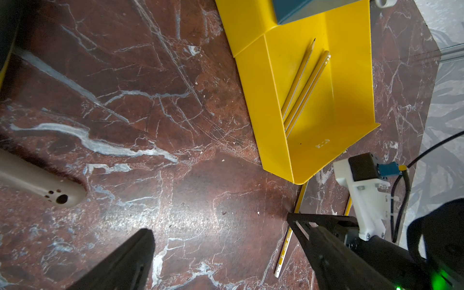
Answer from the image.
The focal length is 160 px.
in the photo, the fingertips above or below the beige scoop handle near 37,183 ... below
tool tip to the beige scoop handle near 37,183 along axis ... 37mm
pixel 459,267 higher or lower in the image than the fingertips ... lower
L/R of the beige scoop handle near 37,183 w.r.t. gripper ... left
